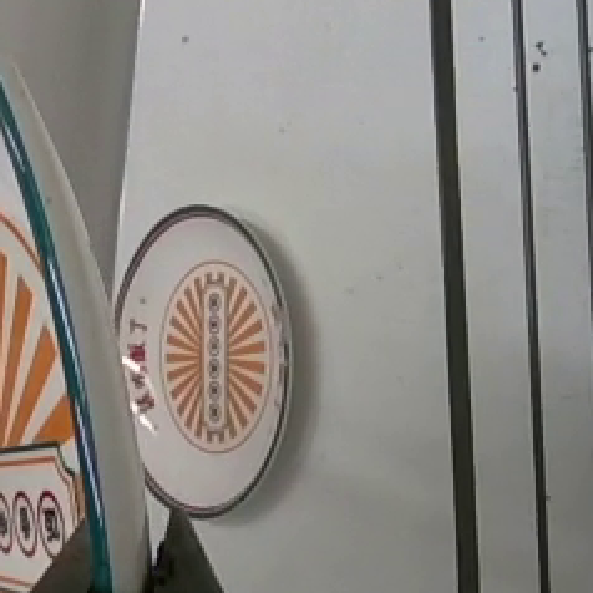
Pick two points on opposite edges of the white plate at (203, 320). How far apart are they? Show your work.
Real span ≈ 20.3 cm
Edges: (185, 208), (228, 508)
Span in the image = sqrt((228 - 185)^2 + (508 - 208)^2) = 303 px
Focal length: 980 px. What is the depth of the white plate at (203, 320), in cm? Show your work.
Depth = focal length * real span / span in the image = 980 * 20.3 / 303 = 65.7 cm
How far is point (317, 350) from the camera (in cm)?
56.3
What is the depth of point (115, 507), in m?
0.110
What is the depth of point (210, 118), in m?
0.639
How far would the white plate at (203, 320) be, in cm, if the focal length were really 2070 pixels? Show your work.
Depth = focal length * real span / span in the image = 2070 * 20.3 / 303 = 138.7 cm
